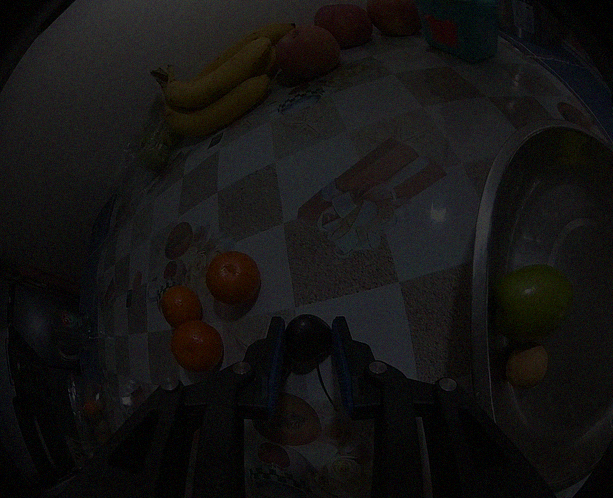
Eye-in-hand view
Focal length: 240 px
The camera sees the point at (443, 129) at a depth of 0.128 meters.
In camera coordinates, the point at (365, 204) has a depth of 0.144 meters.
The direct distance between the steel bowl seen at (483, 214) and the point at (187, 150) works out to 0.352 meters.
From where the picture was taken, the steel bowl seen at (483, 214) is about 0.083 meters away.
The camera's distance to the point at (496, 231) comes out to 0.083 meters.
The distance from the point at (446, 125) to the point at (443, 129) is 0.006 meters.
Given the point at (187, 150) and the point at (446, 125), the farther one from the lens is the point at (187, 150).
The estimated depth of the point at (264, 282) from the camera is 0.164 meters.
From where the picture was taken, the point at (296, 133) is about 0.187 meters away.
